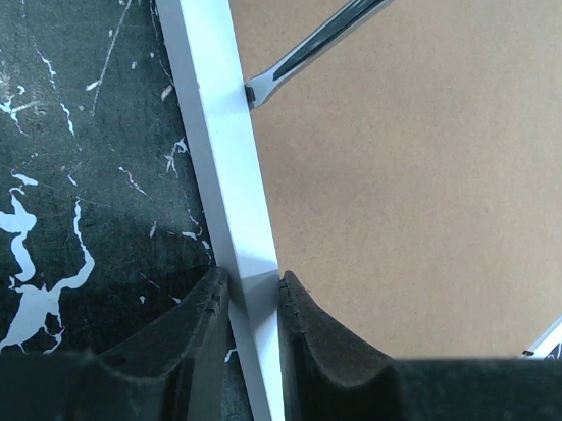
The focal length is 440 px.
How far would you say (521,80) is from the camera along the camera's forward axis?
0.793 feet

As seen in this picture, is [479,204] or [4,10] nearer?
[4,10]

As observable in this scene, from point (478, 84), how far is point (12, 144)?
20.0cm

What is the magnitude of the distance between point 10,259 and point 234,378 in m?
0.088

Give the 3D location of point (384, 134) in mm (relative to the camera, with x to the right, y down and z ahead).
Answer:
(41, -30, 180)

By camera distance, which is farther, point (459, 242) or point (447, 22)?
point (459, 242)

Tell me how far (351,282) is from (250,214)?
62 mm

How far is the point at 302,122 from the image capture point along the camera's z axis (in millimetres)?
153

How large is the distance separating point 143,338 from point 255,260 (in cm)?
6.3

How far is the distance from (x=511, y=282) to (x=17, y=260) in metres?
0.264

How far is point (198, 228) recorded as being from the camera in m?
0.143

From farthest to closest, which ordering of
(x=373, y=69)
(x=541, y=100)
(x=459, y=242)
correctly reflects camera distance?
(x=541, y=100) > (x=459, y=242) > (x=373, y=69)

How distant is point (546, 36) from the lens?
0.828 feet

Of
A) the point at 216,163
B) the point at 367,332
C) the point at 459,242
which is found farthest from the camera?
the point at 459,242

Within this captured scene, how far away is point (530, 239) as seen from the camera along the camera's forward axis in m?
0.277

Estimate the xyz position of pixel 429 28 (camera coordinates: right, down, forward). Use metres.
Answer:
(0.062, -0.076, 0.188)

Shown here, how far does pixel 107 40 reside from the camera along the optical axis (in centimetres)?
11.8

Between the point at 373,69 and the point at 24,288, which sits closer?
the point at 24,288

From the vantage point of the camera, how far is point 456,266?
9.02 inches

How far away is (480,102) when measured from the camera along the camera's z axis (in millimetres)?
220

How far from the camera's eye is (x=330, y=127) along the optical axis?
0.530 ft

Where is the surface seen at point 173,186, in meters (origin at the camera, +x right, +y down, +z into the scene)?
(-0.033, -0.008, 0.136)

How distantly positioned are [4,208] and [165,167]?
0.148 feet
